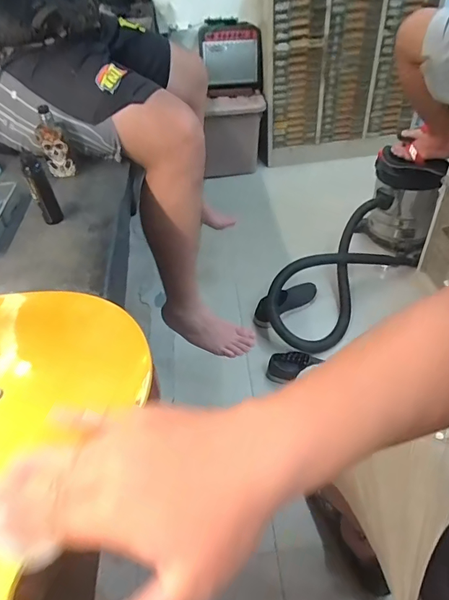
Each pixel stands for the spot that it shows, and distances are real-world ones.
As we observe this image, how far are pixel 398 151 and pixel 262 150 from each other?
886mm

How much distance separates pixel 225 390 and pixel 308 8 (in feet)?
5.603

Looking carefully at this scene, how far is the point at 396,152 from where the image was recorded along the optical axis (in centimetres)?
143.9

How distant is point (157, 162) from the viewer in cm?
78.1

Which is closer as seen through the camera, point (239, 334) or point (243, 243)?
point (239, 334)

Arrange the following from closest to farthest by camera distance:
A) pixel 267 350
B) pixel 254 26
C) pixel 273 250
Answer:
pixel 267 350, pixel 273 250, pixel 254 26

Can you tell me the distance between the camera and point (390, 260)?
1542 millimetres

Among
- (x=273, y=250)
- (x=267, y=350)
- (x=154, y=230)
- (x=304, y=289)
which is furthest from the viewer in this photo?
(x=273, y=250)

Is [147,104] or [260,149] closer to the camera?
[147,104]

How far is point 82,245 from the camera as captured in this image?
1.914 feet

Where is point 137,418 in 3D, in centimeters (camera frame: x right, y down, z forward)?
(-5.8, 8.0, 27.4)

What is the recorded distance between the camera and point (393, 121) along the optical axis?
2147 mm

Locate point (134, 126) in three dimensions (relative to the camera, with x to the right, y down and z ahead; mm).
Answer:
(-162, -312, 738)

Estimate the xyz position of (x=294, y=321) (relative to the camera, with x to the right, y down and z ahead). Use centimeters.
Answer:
(26.7, 8.2, 156.6)

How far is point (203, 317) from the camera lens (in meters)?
1.034

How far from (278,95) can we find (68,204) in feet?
5.467

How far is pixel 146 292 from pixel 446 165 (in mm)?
1138

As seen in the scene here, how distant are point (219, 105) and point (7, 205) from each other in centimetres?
157.4

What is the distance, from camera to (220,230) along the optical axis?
151.2 centimetres

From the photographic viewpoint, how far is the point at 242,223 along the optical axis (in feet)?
5.602

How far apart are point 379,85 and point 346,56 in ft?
0.748

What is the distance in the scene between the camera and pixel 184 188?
82.3 centimetres

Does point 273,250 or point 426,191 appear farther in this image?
point 273,250
